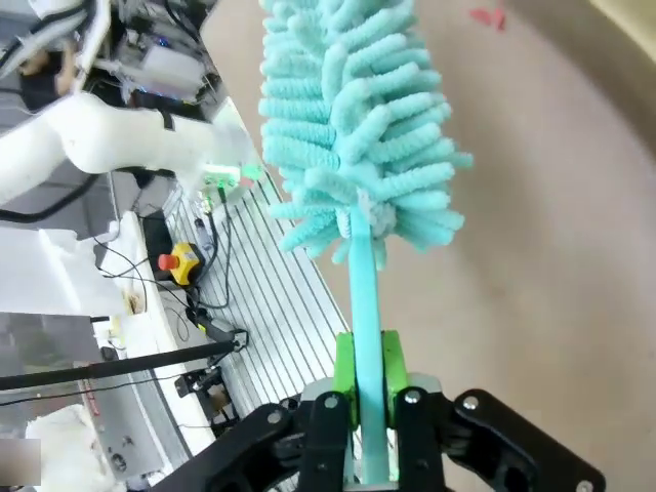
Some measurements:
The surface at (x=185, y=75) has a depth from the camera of 174 cm.
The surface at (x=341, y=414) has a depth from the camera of 10 cm.
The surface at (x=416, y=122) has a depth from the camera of 13 cm.
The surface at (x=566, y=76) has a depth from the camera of 26 cm.
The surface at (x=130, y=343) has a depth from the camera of 92 cm.
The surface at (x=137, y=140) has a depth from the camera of 57 cm.
